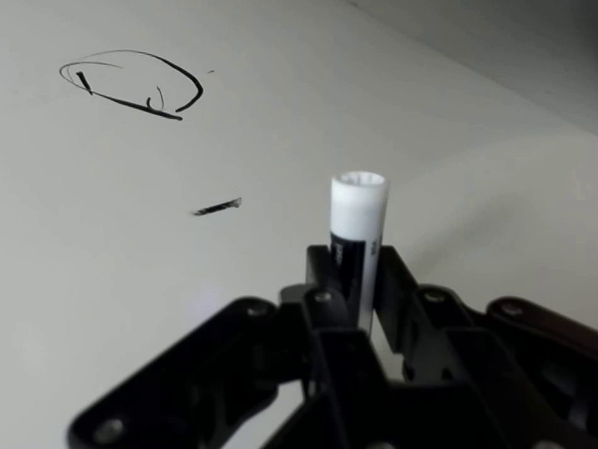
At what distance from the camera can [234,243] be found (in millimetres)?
252

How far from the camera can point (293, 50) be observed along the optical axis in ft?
1.398

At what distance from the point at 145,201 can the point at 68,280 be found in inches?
2.50

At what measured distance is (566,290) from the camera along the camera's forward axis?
0.975 ft

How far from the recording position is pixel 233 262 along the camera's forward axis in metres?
0.242

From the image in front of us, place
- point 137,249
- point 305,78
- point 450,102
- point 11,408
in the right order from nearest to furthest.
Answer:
1. point 11,408
2. point 137,249
3. point 305,78
4. point 450,102

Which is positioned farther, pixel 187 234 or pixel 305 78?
pixel 305 78

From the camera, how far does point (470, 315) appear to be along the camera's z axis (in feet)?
0.420

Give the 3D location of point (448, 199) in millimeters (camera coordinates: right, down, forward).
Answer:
(103, -17, 330)

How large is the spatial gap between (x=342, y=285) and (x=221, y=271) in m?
0.100

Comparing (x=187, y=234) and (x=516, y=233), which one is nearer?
(x=187, y=234)

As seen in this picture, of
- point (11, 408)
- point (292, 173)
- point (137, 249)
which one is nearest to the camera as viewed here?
point (11, 408)

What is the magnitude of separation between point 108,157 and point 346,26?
0.325m

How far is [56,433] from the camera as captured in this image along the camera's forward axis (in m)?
0.167

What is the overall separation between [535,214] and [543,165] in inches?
2.90

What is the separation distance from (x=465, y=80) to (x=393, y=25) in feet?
0.435

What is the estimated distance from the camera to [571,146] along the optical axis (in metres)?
0.434

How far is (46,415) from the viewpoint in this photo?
0.170m

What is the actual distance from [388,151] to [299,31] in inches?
7.18

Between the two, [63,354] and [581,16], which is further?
[581,16]

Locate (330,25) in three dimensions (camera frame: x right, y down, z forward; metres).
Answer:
(0.031, -0.208, 0.489)

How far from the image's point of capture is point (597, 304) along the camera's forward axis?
297 millimetres

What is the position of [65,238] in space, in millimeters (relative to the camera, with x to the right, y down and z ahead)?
(-118, 7, 226)
